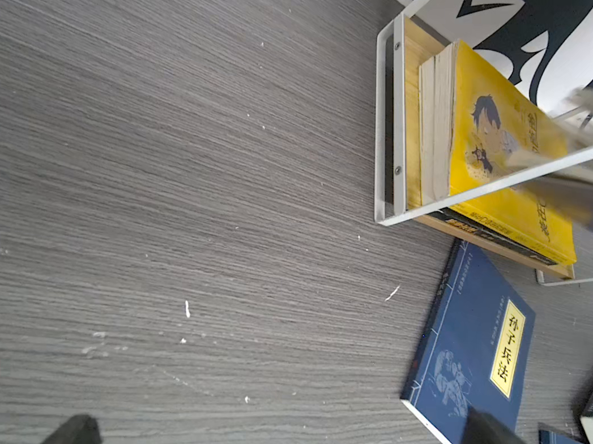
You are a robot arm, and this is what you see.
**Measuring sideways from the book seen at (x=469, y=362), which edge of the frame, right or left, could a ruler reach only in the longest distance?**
left

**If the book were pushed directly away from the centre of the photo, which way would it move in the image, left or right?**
right

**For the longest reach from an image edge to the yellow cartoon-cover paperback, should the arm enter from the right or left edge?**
left

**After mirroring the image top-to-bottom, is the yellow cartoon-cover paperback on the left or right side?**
right

